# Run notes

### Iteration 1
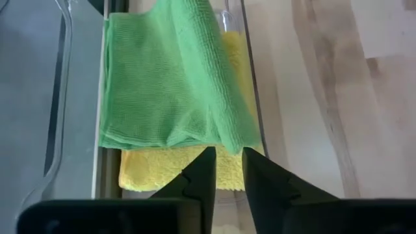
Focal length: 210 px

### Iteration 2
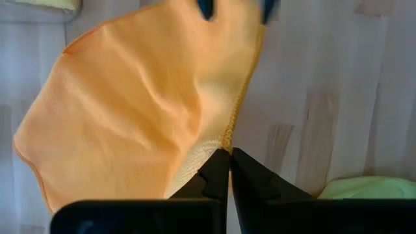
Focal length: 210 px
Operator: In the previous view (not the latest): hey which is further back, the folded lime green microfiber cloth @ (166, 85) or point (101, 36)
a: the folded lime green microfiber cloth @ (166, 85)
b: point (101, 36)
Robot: b
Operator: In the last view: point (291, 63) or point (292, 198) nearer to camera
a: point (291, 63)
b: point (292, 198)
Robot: b
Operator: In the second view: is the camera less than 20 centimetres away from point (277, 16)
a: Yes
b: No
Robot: b
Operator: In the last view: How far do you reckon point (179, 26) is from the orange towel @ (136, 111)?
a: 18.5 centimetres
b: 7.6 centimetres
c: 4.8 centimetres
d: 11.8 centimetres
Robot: d
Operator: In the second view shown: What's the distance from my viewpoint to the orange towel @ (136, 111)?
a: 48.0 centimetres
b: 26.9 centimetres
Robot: b
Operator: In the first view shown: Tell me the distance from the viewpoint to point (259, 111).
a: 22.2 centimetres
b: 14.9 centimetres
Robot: a
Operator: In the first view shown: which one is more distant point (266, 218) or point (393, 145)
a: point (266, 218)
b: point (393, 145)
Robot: b
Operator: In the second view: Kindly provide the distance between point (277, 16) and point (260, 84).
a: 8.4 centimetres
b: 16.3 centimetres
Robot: a
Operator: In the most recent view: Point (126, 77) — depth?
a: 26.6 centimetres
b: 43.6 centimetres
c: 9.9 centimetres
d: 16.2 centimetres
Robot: a
